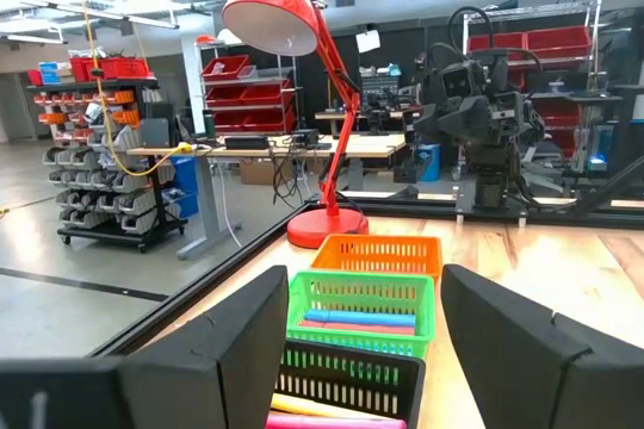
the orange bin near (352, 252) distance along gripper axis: 15.3 in
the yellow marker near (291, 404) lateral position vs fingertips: left by 1.7 in
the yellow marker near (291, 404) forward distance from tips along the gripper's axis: 5.4 in
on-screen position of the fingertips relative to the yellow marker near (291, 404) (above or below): above
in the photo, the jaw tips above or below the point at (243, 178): below
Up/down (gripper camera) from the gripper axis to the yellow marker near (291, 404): down
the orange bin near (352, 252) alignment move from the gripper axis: right by 0.6 in, then down by 6.7 in
